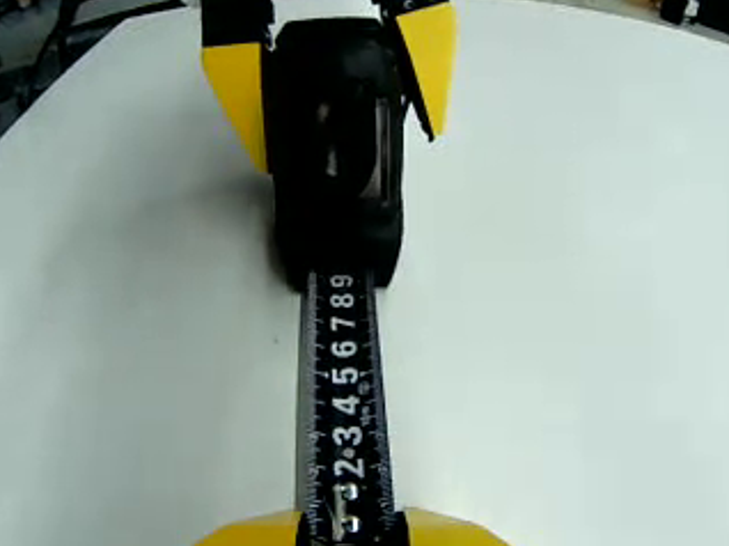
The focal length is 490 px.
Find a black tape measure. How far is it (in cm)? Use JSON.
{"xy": [347, 443], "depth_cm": 12.6}
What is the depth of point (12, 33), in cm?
91.2
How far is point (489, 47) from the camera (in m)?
0.36
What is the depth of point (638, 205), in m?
0.22
